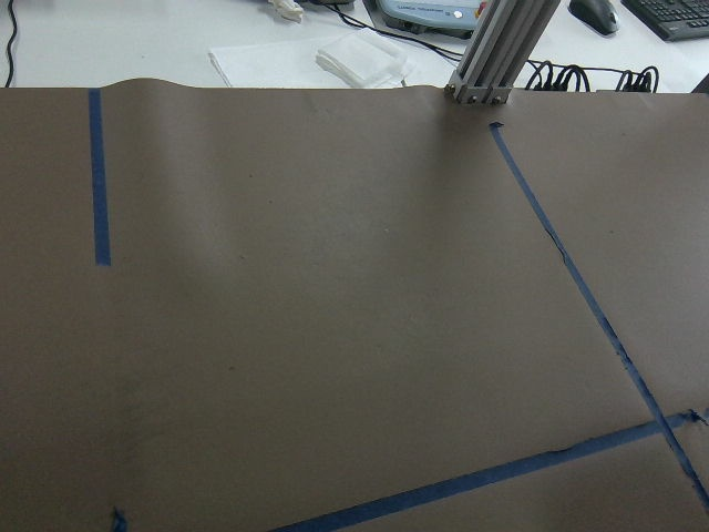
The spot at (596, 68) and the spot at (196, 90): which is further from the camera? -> the spot at (596, 68)
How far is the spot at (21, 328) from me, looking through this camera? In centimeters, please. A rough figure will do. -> 34 centimeters
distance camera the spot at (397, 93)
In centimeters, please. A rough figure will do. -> 57 centimeters
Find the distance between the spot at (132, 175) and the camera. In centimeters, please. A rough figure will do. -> 43 centimeters
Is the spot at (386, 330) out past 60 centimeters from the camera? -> no
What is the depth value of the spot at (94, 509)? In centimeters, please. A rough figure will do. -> 29 centimeters
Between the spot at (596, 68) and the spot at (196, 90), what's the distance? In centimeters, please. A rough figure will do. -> 74 centimeters
